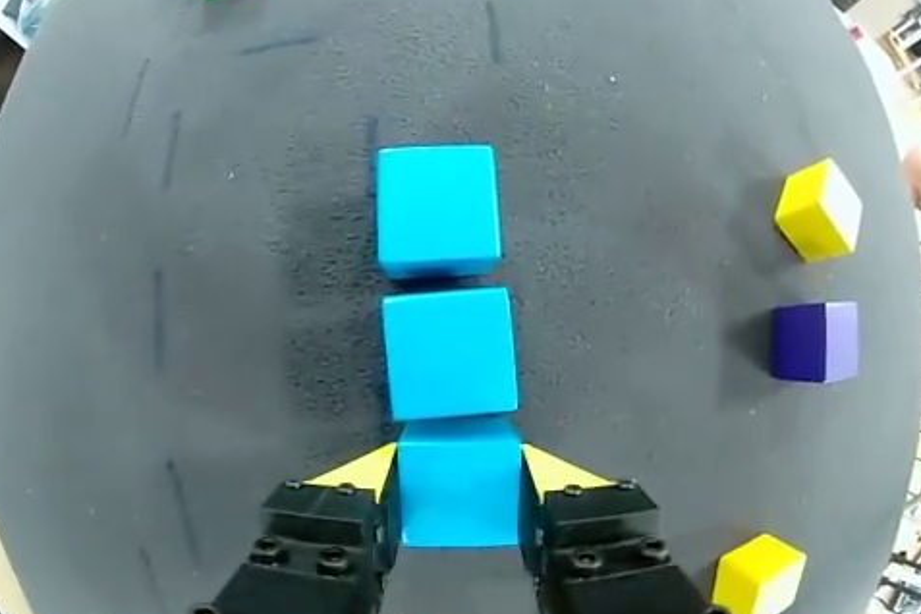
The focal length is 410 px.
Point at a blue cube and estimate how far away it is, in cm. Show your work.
Position in the image: (437, 205)
Opposite edges: (376, 214), (496, 208)
Size in pixels = √((496 − 376)² + (214 − 208)²) = 120 px
Real size ≈ 2.9 cm
Depth = focal length × real size ÷ size in pixels = 410 × 2.9 ÷ 120 = 9.9 cm
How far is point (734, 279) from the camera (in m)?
0.132
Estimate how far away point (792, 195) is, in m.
0.129
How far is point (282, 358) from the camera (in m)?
0.119
